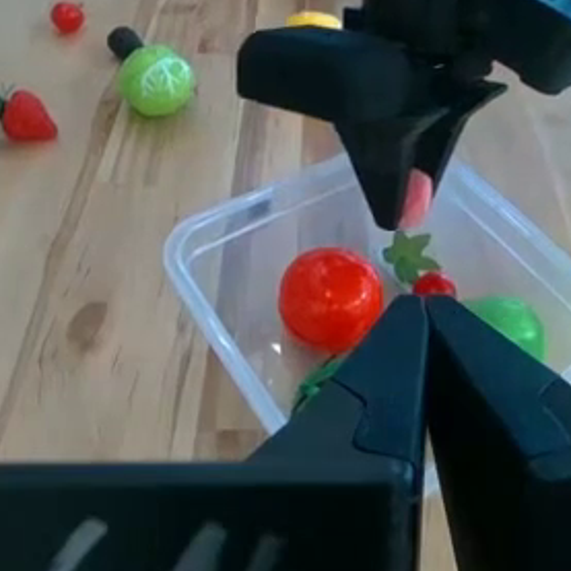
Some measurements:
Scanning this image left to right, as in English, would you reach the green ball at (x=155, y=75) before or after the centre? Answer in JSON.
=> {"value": "before"}
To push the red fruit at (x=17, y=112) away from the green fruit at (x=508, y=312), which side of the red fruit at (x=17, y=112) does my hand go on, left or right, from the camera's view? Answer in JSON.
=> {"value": "right"}
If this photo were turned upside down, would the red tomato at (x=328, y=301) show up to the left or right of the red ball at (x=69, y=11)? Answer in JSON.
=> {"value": "left"}
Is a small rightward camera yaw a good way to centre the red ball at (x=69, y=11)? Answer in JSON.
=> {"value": "no"}
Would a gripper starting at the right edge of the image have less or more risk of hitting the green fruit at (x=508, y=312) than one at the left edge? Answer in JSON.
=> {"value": "more"}
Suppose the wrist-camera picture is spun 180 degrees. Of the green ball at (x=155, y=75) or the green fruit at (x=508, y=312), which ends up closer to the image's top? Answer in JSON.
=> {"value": "the green fruit"}
